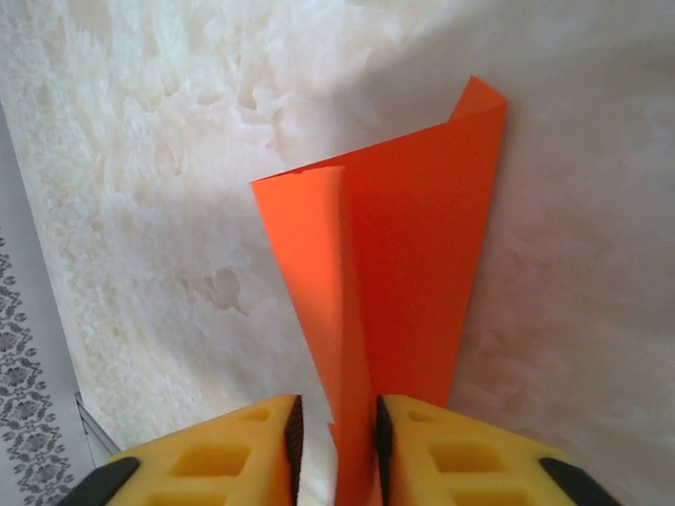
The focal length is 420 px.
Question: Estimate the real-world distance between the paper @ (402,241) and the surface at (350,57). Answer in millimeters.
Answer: ~70 mm

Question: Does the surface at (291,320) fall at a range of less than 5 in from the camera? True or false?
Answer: false

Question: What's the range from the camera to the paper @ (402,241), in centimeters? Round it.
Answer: ~12 cm

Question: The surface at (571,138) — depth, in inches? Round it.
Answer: ~4 in

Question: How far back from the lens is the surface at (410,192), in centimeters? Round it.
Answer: ~11 cm

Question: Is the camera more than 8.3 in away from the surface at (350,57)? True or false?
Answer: false

